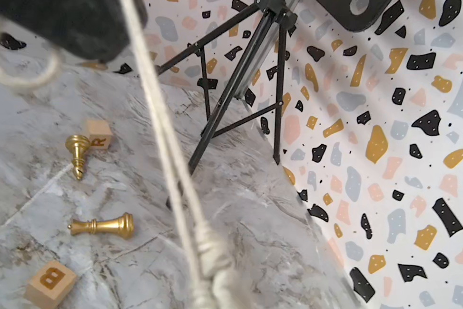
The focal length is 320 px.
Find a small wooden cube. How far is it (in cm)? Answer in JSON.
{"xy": [51, 283], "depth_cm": 30.2}
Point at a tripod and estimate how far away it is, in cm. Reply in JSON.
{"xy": [270, 4], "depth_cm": 46.9}
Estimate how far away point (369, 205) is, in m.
0.58
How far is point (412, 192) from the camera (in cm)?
52.8
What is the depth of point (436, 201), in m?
0.50
